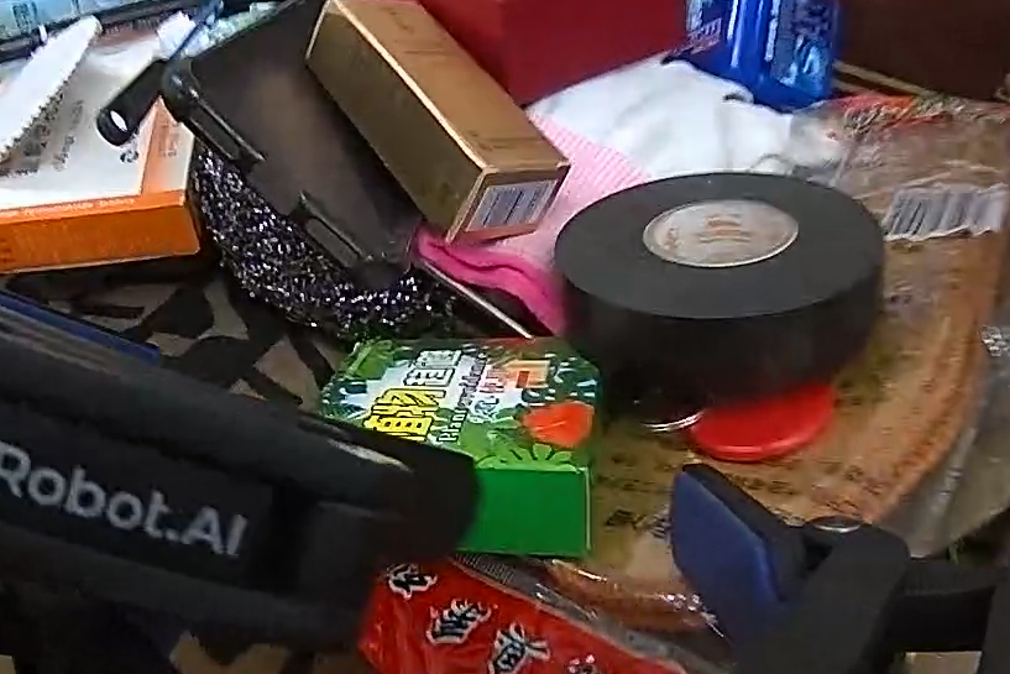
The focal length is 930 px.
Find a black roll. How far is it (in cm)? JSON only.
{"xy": [734, 285], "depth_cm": 18.6}
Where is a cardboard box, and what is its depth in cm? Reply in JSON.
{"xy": [481, 173], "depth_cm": 20.9}
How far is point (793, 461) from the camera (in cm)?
17.1
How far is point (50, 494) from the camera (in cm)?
7.7
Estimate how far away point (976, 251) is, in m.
0.209
